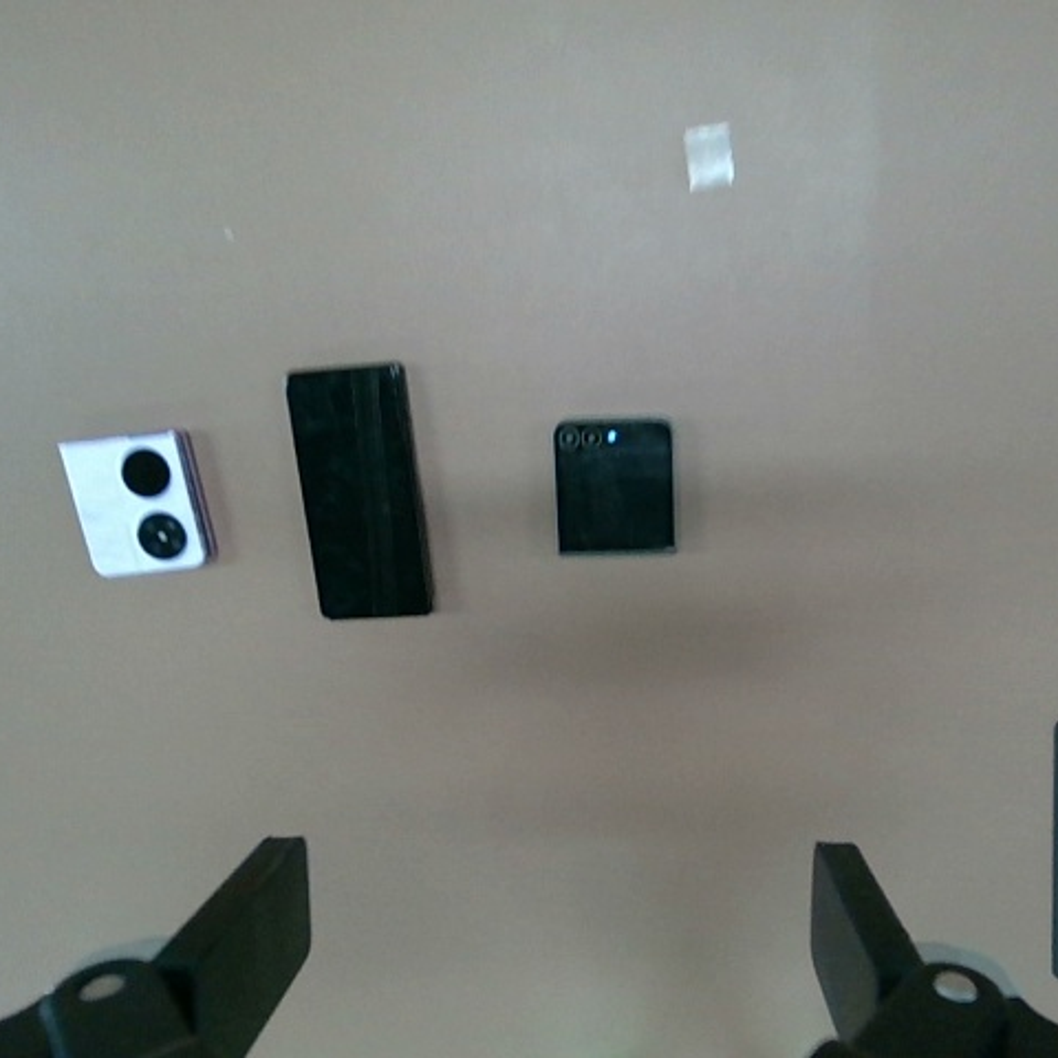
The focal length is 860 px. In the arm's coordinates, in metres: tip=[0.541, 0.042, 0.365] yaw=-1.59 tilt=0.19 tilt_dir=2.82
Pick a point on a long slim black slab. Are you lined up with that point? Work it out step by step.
Long slim black slab: pixel (358, 492)
Where the gripper would land: (634, 479)
Gap right in the picture ≈ -0.169 m
Gap up in the picture ≈ -0.006 m
Picture right, in the arm's axes = (cos(yaw), sin(yaw)) = (cos(-1.59), sin(-1.59)) = (-0.019, -1.000)
Picture up, in the arm's axes = (-sin(yaw), cos(yaw)) = (1.000, -0.019)
Move = gap right × picture right + gap up × picture up = -0.169 × (-0.019, -1.000) + (-0.006) × (1.000, -0.019) = (-0.003, 0.169) m
Target = tip + move = (0.541, 0.042) + (-0.003, 0.169) = (0.538, 0.211) m
Distance to move = √((-0.003)² + 0.169²) = 0.169 m
Lined up (within 0.02 m)? 0.169 ≥ 0.02, so no
